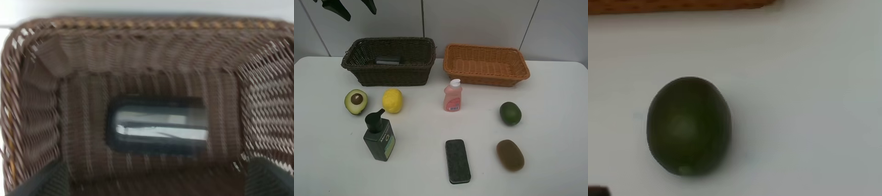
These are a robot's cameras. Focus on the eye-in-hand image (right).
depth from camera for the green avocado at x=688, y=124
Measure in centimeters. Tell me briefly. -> Measured from the camera, the green avocado at x=688, y=124 is 40.8 cm away.
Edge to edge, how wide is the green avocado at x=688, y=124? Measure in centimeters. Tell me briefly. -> To grasp the green avocado at x=688, y=124, the gripper must open about 5.7 cm.
